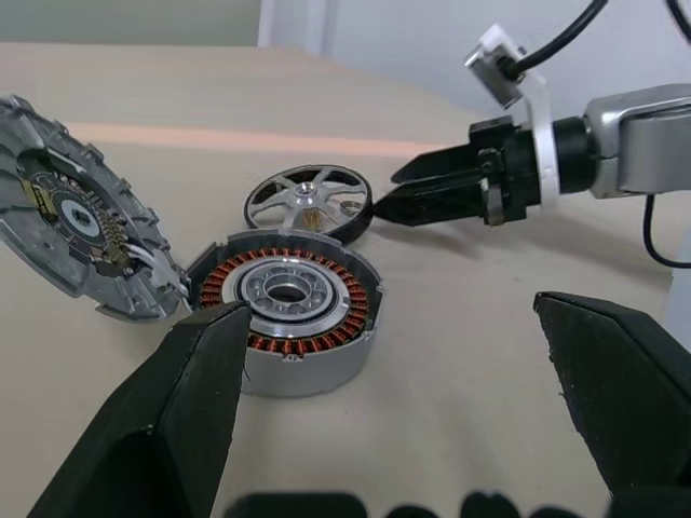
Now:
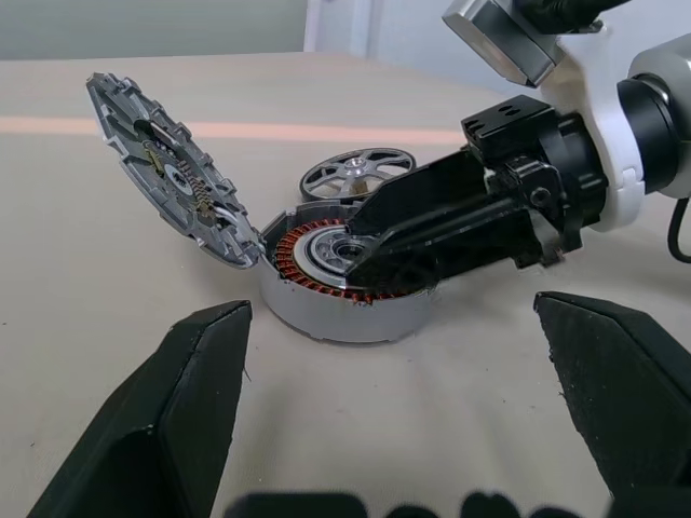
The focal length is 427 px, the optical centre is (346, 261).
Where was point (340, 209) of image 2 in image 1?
[279, 238]
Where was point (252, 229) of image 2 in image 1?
[173, 267]
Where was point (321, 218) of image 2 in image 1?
[257, 248]
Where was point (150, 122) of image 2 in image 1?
[46, 149]
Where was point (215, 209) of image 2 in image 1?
[128, 248]
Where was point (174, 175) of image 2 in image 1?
[74, 213]
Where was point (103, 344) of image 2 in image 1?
out of view
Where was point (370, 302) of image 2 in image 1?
[302, 355]
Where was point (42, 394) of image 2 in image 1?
out of view
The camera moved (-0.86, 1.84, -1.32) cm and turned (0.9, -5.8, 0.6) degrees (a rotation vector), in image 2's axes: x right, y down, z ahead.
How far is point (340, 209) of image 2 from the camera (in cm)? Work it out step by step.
Same point in image 1: (279, 238)
Lens distortion: small
Corrected for the turn = (279, 238) rotated by (-0.9, 5.8, -0.6) degrees = (323, 245)
Shift in y = 245 − 209 = 36 px
Pixels from centre = 245 − 261 = -16 px
Depth = (focal length × move down − pixels from centre × move ahead) ÷ shift = (427 × 1.84 − (-16) × (-1.32)) ÷ 36 = (785.68 − 21.12) ÷ 36 = 764.56 ÷ 36 = 21.2 cm
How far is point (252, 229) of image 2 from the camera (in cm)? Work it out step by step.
Same point in image 1: (173, 267)
Lens distortion: small
Corrected for the turn = (173, 267) rotated by (-0.9, 5.8, -0.6) degrees = (222, 275)
Shift in y = 275 − 229 = 46 px
Pixels from centre = 275 − 261 = 14 px
Depth = (focal length × move down − pixels from centre × move ahead) ÷ shift = (427 × 1.84 − 14 × (-1.32)) ÷ 46 = (785.68 − (-18.48)) ÷ 46 = 804.16 ÷ 46 = 17.5 cm
